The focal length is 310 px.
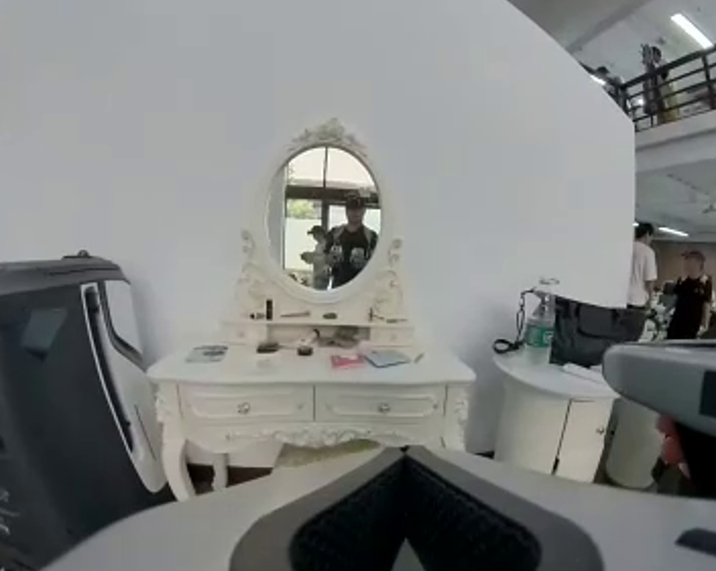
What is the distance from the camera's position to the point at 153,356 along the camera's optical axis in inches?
47.37

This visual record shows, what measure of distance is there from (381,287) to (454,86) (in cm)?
93.9

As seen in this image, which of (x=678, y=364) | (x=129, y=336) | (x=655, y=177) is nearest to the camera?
(x=678, y=364)

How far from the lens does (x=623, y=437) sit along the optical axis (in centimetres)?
115.5

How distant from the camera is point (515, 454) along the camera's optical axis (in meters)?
0.90

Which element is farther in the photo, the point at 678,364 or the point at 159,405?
the point at 159,405

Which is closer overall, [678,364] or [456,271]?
[678,364]

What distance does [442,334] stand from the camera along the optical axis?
4.192 feet

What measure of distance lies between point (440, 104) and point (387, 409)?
1.22 meters

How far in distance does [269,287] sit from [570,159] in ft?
5.04

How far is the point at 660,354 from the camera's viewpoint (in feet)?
0.30

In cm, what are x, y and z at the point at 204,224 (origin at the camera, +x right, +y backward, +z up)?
(-60.3, -116.1, 24.1)

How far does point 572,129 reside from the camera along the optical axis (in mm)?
1246

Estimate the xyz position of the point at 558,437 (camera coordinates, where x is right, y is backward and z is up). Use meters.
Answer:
(0.647, -0.803, -0.503)

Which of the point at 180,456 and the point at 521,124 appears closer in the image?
the point at 180,456

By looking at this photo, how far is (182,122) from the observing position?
43.66 inches

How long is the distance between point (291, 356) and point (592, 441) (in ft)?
3.55

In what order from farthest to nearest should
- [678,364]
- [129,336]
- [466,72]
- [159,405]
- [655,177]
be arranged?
1. [655,177]
2. [466,72]
3. [129,336]
4. [159,405]
5. [678,364]

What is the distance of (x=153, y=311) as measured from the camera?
1185 millimetres

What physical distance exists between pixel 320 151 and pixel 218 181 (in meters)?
0.41

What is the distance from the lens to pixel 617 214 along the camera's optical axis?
1.33 m

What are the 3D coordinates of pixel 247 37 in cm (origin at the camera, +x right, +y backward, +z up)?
(-48.8, -108.5, 103.2)

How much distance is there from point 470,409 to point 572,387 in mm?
634
